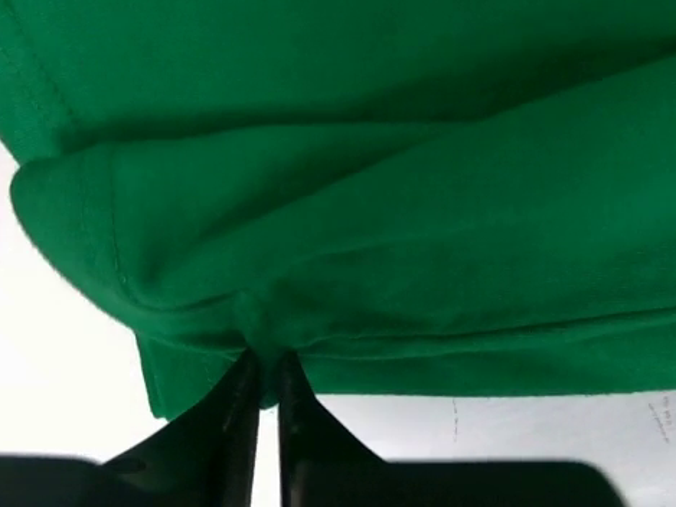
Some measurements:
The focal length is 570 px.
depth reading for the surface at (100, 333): 6.3 inches
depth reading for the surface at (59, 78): 4.5 inches
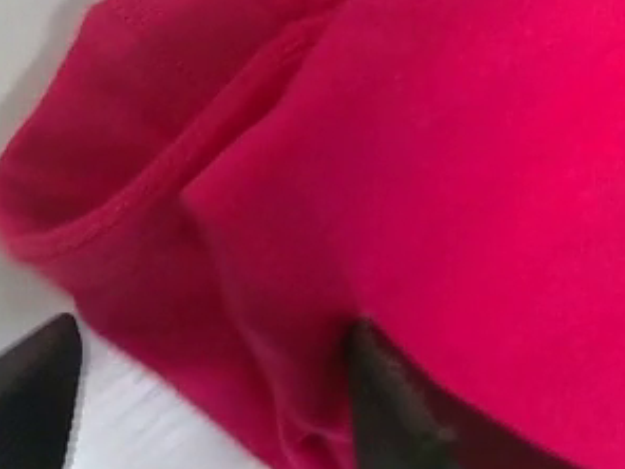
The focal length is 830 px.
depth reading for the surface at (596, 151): 6.7 inches
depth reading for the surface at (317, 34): 5.8 inches
